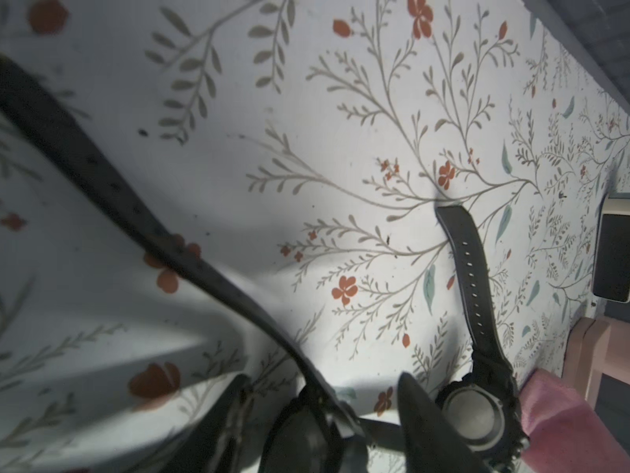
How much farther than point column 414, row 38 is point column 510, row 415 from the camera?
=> 3.7 cm
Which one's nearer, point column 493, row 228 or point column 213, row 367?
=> Point column 213, row 367
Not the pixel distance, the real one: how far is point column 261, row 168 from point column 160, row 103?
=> 3.4 cm
